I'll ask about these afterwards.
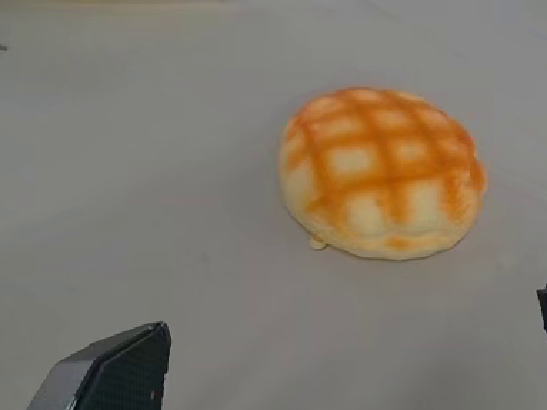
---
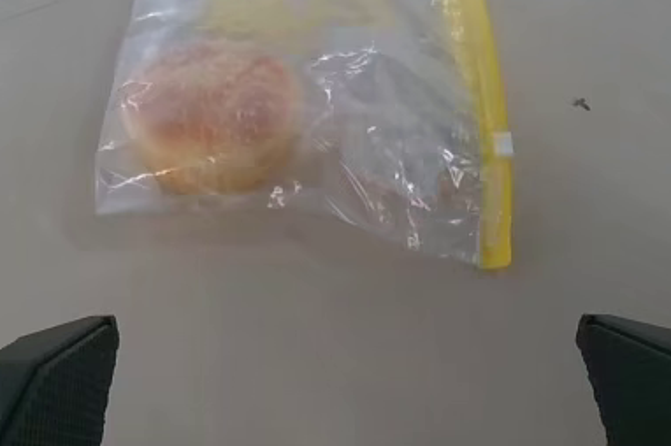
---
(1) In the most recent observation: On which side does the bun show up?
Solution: left
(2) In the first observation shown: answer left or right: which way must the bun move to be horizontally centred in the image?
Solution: left
